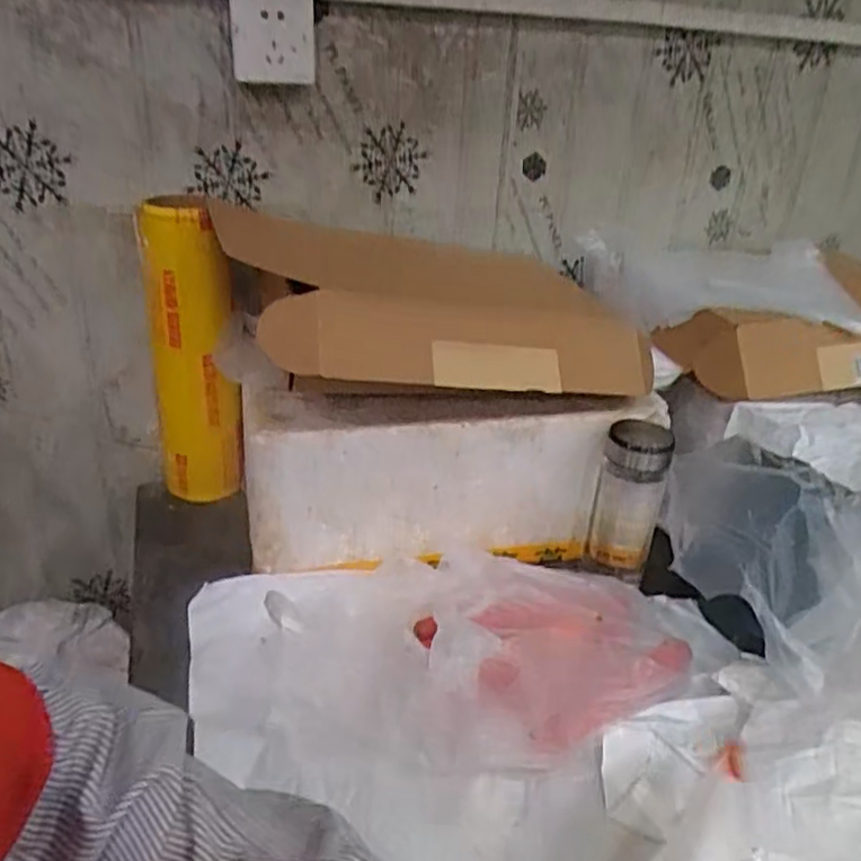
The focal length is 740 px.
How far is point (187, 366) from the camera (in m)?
0.835
